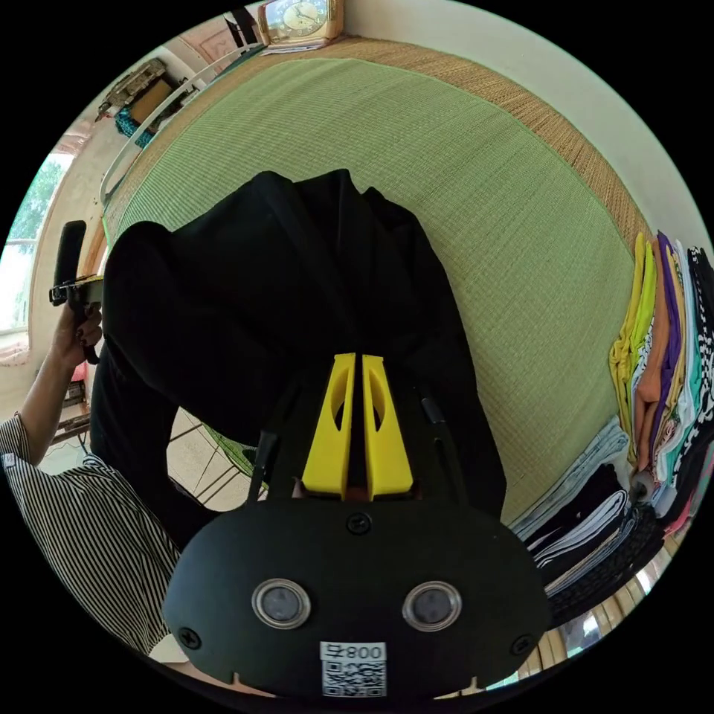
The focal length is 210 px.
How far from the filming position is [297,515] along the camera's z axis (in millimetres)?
45

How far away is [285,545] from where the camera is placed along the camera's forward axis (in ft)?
0.12

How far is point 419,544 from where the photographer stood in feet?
0.13

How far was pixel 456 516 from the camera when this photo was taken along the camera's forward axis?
0.147ft

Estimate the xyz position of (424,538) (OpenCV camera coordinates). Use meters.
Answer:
(0.016, 0.044, 0.041)

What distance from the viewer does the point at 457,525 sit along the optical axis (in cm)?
4.3

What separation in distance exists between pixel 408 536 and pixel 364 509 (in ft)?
0.04

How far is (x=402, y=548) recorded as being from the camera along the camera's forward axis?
3.9cm

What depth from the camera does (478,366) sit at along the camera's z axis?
0.639 feet

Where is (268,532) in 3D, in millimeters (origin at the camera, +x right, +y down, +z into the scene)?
(-24, 43, 40)

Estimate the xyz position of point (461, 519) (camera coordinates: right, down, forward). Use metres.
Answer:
(0.028, 0.043, 0.044)

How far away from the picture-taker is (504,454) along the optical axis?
0.20 meters

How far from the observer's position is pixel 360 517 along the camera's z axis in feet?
0.15
